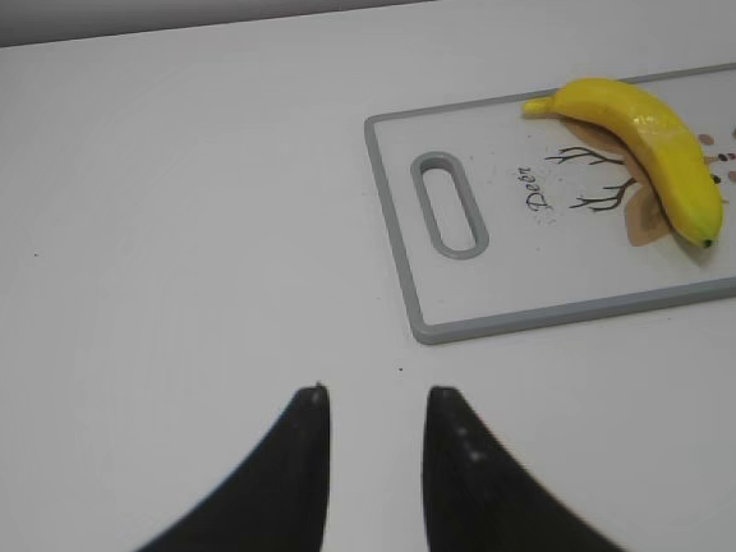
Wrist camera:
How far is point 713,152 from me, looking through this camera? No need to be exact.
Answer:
479 millimeters
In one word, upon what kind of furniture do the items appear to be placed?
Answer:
Table
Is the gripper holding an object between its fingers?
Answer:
No, it is empty.
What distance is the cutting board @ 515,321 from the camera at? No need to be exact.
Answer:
395 millimeters
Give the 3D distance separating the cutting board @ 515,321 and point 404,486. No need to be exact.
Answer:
124 millimeters
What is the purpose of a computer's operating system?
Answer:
An operating system manages the computer's hardware and provides the services that other programs need in order to run.
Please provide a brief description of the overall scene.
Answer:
A white board with a grey border and a slotted handle lies on a plain, pale surface, extending past the right edge of the view. A yellow banana rests on it, partly covering a printed picture of a deer. The two dark fingers of a gripper are visible at the bottom of the image.
